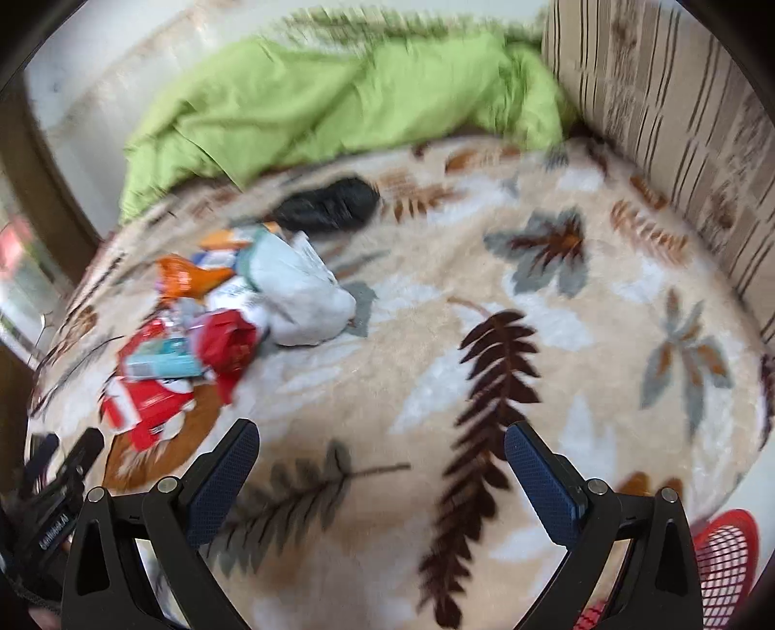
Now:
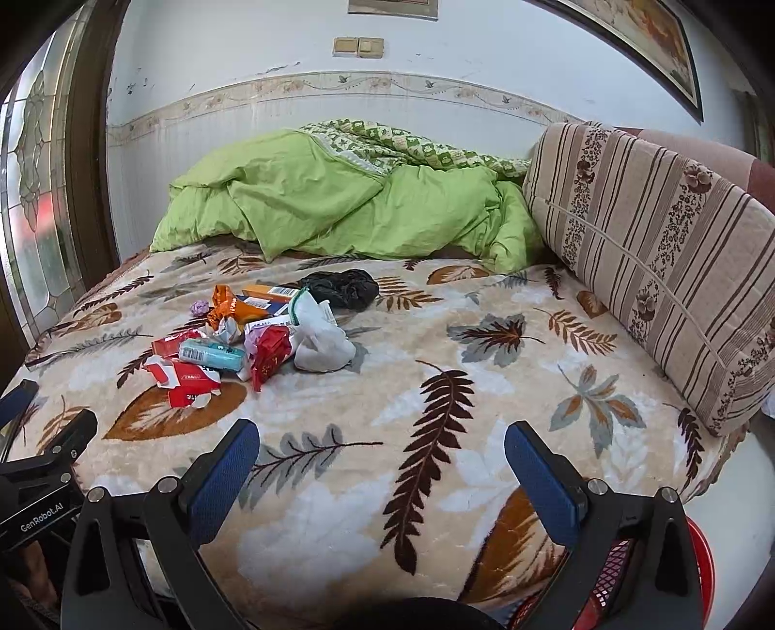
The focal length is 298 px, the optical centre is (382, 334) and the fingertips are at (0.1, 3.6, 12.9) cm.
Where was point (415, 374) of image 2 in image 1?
[448, 326]
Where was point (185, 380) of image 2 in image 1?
[145, 408]
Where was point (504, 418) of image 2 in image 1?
[583, 397]
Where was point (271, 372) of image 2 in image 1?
[245, 362]
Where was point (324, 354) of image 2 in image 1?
[306, 327]
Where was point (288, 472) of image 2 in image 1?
[288, 525]
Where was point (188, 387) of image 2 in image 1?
[151, 417]
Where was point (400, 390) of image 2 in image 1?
[429, 361]
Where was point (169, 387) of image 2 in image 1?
[128, 429]
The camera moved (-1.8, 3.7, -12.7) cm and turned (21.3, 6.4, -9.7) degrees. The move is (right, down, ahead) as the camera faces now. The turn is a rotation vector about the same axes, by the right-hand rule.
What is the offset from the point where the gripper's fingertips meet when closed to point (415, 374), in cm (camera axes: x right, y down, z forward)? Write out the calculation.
Match in image 1: (448, 326)
Lens distortion: small
Corrected for the turn = (448, 326) rotated by (-21.3, -6.4, 9.7) degrees = (407, 449)
Parallax in y = 449 − 374 = 75 px
Pixels from centre = 449 − 334 = 115 px
Depth = (focal length × move down − pixels from centre × move ahead) ÷ parallax = (298 × 3.7 − 115 × (-12.7)) ÷ 75 = (1102.6 − (-1460.5)) ÷ 75 = 2563.1 ÷ 75 = 34.2 cm
Right of the camera = (x − centre x) × depth ÷ focal length = (415 − 382) × 34.2 ÷ 298 = 3.8 cm
Down from the camera = (y − centre y) × depth ÷ focal length = (374 − 334) × 34.2 ÷ 298 = 4.6 cm
Offset = (right, down, depth) − fingertips = (3.8, 4.6, 34.2) − (0.1, 3.6, 12.9) = (3.7, 1.0, 21.3) cm
Between the fingers? no
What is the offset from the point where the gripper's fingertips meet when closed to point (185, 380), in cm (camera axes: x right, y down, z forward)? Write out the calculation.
Match in image 1: (145, 408)
Lens distortion: too large to triangulate
Depth by eye ≈ 25.3 cm
Right of the camera ≈ -20.1 cm
Down from the camera ≈ 4.6 cm
Offset = (right, down, depth) − fingertips = (-20.1, 4.6, 25.3) − (0.1, 3.6, 12.9) = (-20.2, 1.0, 12.4) cm
Between the fingers? no
